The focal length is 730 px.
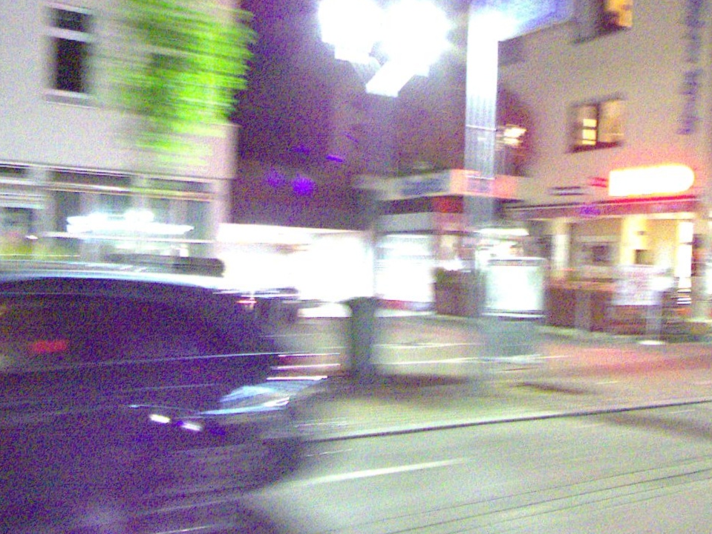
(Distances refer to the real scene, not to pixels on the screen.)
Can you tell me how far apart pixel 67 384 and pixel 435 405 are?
5.27 m

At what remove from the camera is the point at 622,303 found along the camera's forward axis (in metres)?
18.1

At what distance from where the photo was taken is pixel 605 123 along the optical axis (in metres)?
23.8

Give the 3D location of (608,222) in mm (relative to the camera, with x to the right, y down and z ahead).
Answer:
(7907, -1354, 24798)

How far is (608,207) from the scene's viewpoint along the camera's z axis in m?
21.0

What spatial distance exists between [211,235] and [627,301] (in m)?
11.1

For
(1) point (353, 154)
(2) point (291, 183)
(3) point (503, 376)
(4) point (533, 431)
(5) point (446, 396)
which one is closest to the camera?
(4) point (533, 431)

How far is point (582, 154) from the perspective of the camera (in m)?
21.9

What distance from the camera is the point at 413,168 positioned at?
904 inches

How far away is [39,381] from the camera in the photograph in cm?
339

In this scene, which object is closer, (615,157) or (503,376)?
(503,376)

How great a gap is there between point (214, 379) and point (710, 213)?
22.7m

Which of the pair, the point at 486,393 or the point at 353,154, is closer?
the point at 486,393

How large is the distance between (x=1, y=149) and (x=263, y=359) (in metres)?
15.4

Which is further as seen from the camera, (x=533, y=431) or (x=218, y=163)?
(x=218, y=163)

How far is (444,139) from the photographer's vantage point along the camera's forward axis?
22.6 m

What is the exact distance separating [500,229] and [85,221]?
1303 cm

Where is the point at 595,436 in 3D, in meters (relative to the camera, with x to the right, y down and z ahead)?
(2.24, 1.55, 7.33)

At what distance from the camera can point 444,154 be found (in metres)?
22.9

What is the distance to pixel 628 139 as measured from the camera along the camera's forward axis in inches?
817

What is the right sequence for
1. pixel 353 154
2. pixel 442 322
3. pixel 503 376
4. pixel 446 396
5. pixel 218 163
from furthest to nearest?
pixel 353 154
pixel 218 163
pixel 442 322
pixel 503 376
pixel 446 396

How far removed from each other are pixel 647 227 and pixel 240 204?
43.2 ft

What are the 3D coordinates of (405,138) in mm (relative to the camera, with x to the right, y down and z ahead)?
(1478, -3944, 23899)
